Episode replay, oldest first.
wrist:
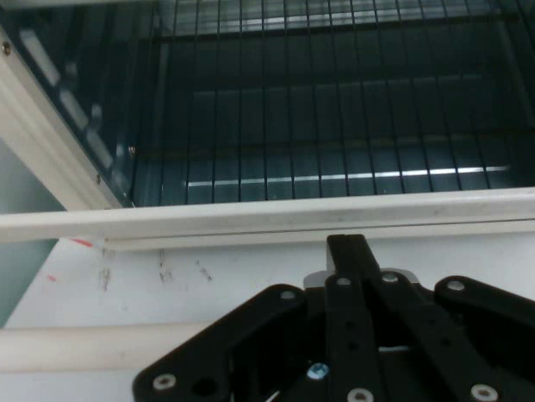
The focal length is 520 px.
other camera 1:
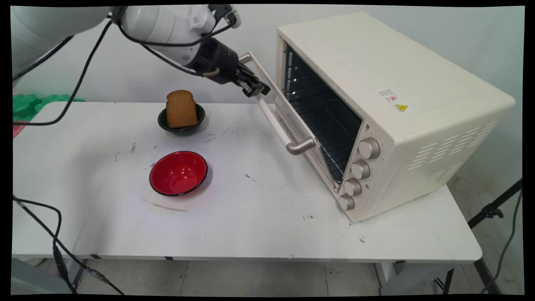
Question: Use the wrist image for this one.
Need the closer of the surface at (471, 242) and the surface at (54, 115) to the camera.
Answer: The surface at (54, 115).

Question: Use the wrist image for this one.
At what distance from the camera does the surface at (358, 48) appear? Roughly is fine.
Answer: 549 millimeters.

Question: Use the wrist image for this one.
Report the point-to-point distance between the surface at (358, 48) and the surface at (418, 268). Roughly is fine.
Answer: 241 millimeters.

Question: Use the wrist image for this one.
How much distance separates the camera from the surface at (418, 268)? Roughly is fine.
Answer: 458 millimeters.

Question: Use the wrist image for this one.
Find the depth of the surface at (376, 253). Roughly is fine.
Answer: 466 millimeters.

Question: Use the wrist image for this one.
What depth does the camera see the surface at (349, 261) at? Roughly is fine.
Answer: 165 millimeters.

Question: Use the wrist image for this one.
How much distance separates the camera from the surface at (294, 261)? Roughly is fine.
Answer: 468 millimeters.

